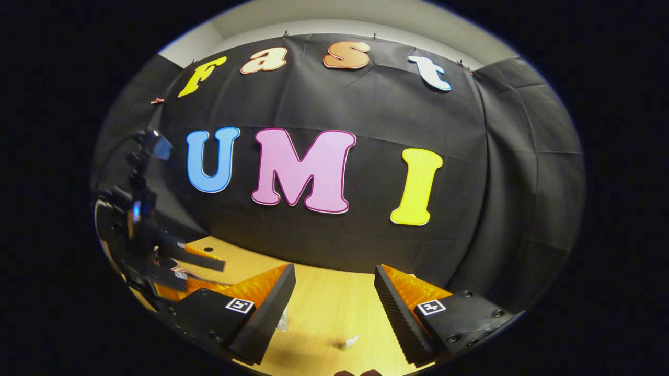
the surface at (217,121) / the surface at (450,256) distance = 126.0 cm
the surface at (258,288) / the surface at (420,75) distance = 87.5 cm
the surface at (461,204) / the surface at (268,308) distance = 70.8 cm
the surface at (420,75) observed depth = 48.8 cm
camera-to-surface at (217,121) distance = 56.2 cm
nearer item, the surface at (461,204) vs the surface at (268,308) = The surface at (268,308)
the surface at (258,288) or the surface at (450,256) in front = The surface at (258,288)
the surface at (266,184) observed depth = 58.4 cm
